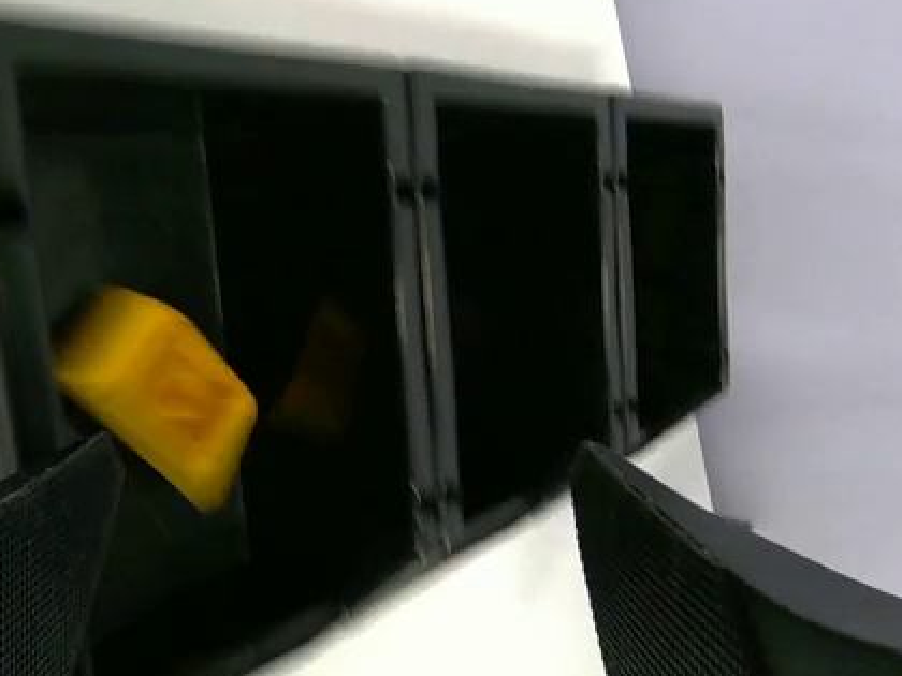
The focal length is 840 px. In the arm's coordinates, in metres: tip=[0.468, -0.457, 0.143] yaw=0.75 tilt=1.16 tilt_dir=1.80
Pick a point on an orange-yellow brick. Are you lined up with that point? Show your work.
Orange-yellow brick: pixel (136, 363)
Where the gripper would land if it went straight down: (27, 425)
Offset right in the picture ≈ 0.017 m
Offset up in the picture ≈ 0.017 m
Picture right, in the arm's axes = (cos(yaw), sin(yaw)) = (cos(0.75), sin(0.75)) = (0.732, 0.682)
Picture up, in the arm's axes = (-sin(yaw), cos(yaw)) = (-0.682, 0.732)
Move = offset right × picture right + offset up × picture up = 0.017 × (0.732, 0.682) + 0.017 × (-0.682, 0.732) = (0.001, 0.024) m
Target = tip + move = (0.468, -0.457) + (0.001, 0.024) = (0.469, -0.433) m
Distance to move = √(0.001² + 0.024²) = 0.024 m
Lined up (within 0.02 m)? 0.024 ≥ 0.02, so no
